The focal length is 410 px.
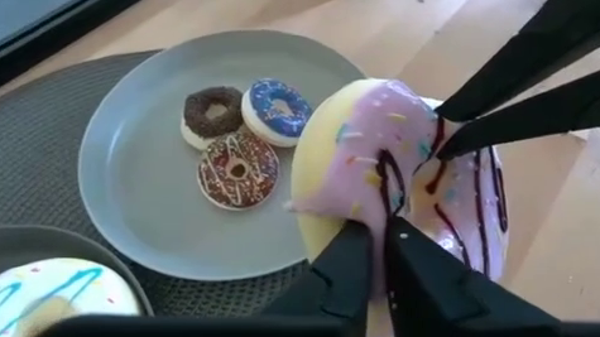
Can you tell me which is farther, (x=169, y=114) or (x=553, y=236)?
(x=169, y=114)

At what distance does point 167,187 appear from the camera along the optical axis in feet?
0.878

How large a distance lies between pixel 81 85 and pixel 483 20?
341 millimetres

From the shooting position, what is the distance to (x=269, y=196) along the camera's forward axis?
0.260 m

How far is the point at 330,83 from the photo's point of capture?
0.305 m

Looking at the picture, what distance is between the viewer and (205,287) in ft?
0.770

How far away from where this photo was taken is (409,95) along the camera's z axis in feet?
0.382

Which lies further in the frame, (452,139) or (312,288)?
(452,139)

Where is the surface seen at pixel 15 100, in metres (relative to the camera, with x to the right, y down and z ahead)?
(-0.213, -0.051, 0.318)

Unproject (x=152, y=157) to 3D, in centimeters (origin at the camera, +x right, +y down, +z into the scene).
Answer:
(-9.9, -0.8, 28.1)

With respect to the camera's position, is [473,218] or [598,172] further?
[598,172]

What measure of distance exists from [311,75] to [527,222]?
18.2 centimetres

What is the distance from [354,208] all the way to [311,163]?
0.017 m

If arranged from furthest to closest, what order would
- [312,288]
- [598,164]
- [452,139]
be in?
[598,164], [452,139], [312,288]

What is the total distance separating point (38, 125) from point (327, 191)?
28.2cm

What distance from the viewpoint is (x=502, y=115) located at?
108 millimetres

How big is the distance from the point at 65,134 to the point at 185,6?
0.161 m

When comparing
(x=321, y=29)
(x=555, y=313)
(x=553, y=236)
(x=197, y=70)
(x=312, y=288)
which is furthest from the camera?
(x=321, y=29)

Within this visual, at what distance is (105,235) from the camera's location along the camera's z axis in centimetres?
23.0

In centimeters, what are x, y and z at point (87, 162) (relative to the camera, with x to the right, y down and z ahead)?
(-13.2, -0.4, 26.3)

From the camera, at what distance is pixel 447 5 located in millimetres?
367

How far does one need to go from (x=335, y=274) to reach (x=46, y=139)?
0.295 meters

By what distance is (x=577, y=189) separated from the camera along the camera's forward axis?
10.10 inches
